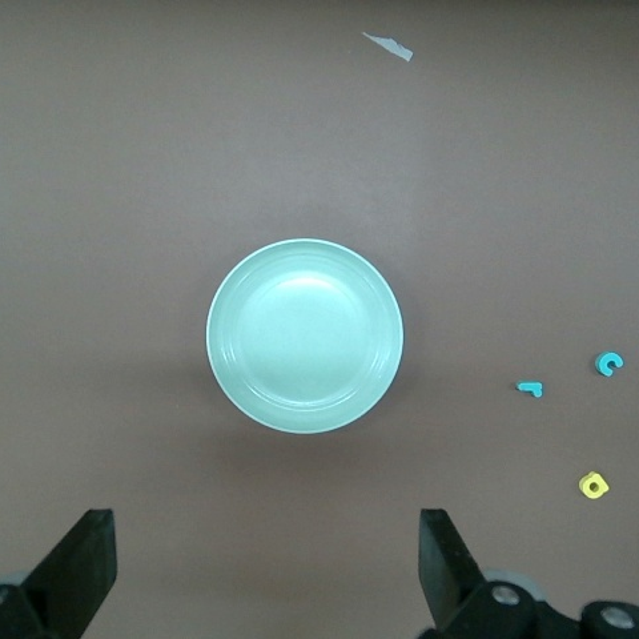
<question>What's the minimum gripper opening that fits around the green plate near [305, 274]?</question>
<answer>198 mm</answer>
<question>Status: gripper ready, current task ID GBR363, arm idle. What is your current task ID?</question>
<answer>My current task ID is GBR363.</answer>
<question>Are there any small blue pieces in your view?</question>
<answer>Yes, there are two small blue pieces on the right.</answer>
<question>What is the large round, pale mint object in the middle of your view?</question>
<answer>It is a plate.</answer>
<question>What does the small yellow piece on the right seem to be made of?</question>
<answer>Plastic or foam</answer>
